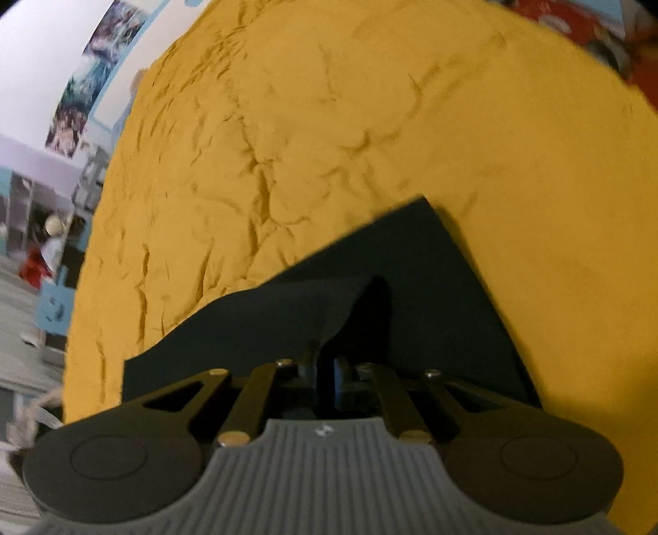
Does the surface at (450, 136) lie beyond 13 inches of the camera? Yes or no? No
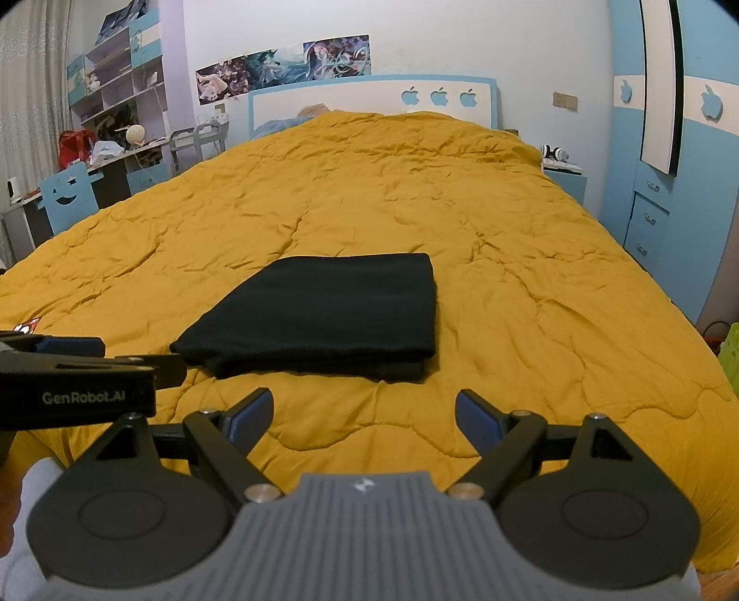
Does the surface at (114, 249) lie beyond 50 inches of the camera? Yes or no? No
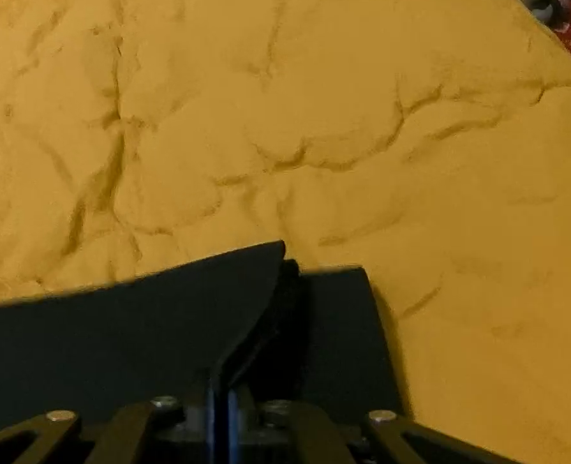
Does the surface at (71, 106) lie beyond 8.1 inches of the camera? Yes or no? Yes
